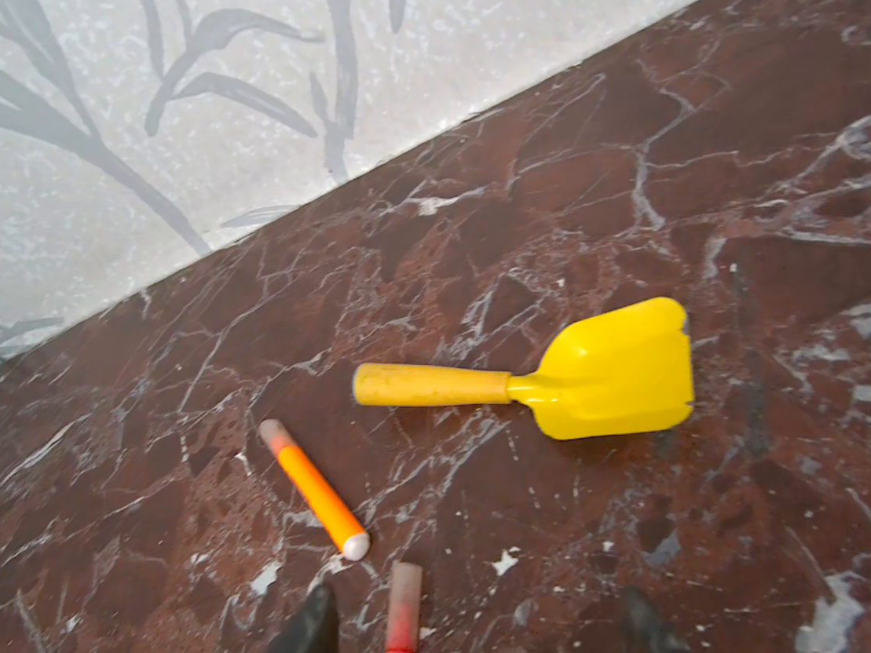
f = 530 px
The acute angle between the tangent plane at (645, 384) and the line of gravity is 76 degrees.
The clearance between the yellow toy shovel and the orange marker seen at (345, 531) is 49 mm.
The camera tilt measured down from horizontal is 43 degrees.
